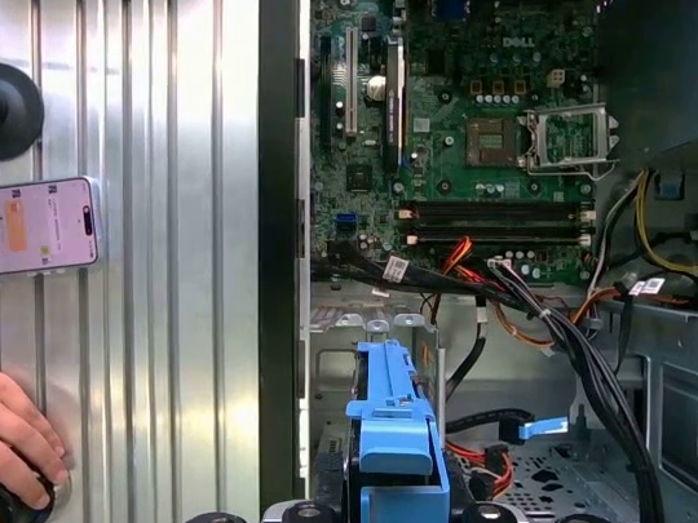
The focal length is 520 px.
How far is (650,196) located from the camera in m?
0.43

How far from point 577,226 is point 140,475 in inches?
17.02

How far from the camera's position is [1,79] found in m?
0.44

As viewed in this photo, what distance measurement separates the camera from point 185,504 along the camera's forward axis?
1.477 feet

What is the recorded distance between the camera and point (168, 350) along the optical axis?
44.8 cm

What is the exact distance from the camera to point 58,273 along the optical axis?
0.45 m

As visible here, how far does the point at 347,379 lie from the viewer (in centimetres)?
44.5

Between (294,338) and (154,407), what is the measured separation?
0.797 feet

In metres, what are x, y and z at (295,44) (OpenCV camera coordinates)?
(-0.028, -0.114, 0.269)

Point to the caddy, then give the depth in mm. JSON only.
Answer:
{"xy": [391, 447], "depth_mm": 121}

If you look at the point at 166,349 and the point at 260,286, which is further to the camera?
the point at 166,349

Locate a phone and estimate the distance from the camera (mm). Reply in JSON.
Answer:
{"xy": [16, 227], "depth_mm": 441}

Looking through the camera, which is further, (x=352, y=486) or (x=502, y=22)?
(x=502, y=22)

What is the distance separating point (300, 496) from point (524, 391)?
0.805 ft

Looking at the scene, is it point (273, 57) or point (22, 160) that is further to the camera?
point (22, 160)

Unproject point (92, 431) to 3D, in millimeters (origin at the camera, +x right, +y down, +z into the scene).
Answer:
(-226, 151, 451)

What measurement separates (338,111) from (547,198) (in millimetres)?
188

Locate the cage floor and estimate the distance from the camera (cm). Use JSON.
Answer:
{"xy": [552, 481], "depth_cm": 38.9}

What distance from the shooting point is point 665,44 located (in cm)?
33.9

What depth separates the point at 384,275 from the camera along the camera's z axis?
35.9 centimetres
